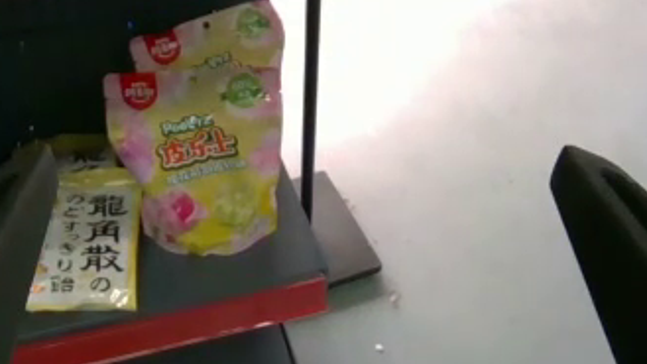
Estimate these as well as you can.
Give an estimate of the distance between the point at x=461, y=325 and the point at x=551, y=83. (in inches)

Approximately 33.4 inches.

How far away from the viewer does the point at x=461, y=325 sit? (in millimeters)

1301 millimeters from the camera.

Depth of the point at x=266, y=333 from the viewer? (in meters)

1.116 meters or so.

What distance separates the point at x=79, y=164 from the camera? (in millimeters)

That's 768 millimeters.

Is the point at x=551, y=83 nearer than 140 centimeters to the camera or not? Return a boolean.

false

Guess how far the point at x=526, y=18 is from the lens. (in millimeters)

It's roughly 2030 millimeters from the lens.

